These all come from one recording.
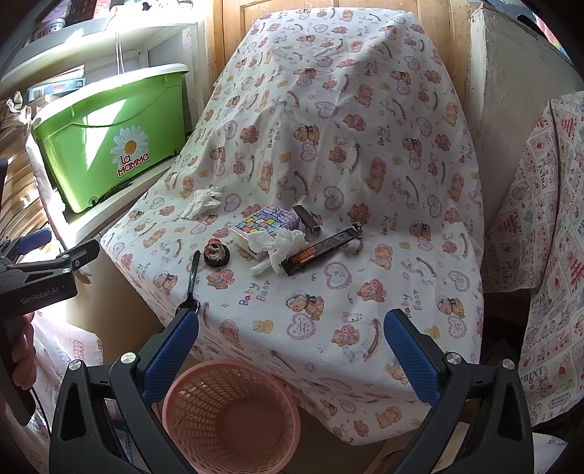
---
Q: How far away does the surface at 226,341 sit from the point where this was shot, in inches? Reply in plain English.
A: Looks like 8.9 in.
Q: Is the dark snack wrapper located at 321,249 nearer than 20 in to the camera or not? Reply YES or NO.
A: YES.
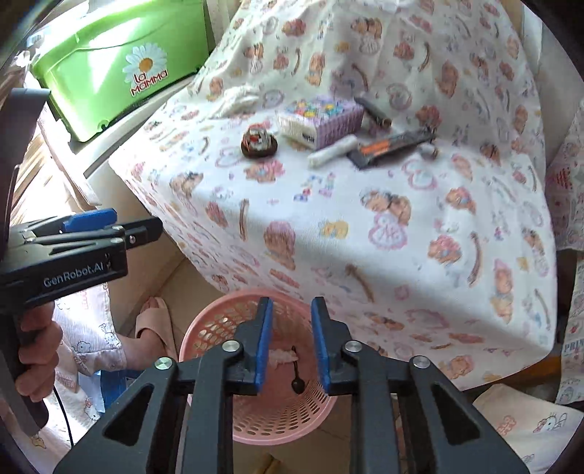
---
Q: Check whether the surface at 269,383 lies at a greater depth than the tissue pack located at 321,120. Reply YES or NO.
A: YES.
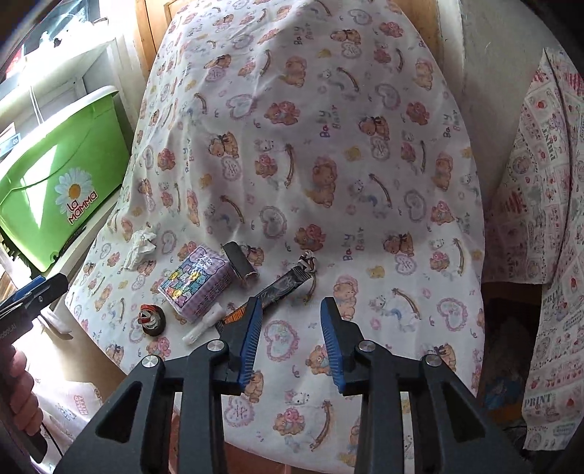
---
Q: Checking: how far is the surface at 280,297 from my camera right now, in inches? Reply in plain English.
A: Around 7.6 in.
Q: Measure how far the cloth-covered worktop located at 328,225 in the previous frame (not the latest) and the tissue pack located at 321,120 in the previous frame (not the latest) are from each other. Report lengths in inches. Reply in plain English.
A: Roughly 3.8 in.
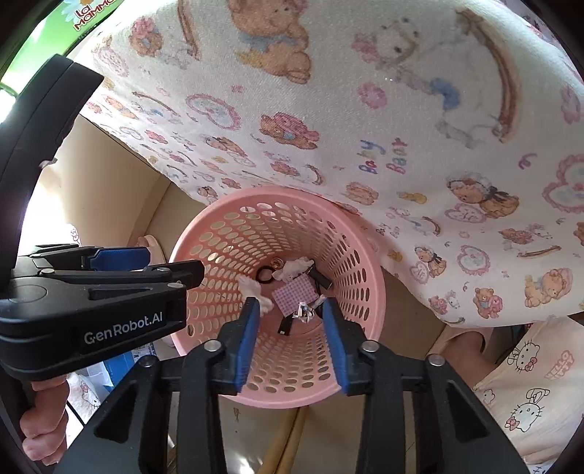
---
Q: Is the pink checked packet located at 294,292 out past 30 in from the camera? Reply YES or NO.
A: NO.
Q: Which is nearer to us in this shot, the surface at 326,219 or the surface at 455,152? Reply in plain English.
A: The surface at 455,152 is closest.
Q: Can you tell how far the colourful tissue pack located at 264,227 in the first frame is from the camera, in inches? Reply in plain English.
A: Roughly 10.4 in.
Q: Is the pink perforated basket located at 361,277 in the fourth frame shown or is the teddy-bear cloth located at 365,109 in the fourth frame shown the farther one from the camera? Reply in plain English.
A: The pink perforated basket is further away.
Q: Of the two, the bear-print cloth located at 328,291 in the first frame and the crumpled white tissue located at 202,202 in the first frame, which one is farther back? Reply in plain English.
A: the crumpled white tissue
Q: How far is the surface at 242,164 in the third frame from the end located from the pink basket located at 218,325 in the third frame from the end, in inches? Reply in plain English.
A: Estimated: 11.4 in.
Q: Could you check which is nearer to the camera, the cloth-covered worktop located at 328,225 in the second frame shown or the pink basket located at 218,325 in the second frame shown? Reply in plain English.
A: The cloth-covered worktop.
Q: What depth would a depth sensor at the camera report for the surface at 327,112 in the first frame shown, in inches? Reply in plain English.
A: It's about 10.5 in away.
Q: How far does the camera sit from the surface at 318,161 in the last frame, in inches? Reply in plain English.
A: The camera is 4.8 in from the surface at 318,161 in the last frame.
